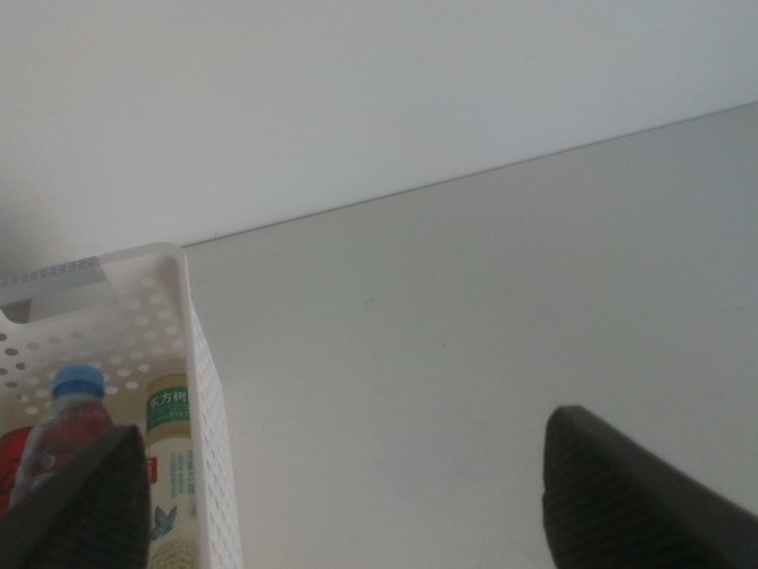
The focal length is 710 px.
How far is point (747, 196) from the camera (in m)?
0.606
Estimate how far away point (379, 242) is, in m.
0.640
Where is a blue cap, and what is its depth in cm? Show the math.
Pixel: (81, 378)
Opposite edges: (54, 381), (103, 382)
Span in the image = √((103 − 54)² + (382 − 381)²) = 49 px
Physical span ≈ 3.2 cm
Depth = focal length × physical span ÷ span in the image = 710 × 3.2 ÷ 49 = 46.4 cm
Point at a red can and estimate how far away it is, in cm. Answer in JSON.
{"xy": [3, 460], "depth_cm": 49.8}
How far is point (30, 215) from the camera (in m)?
0.609
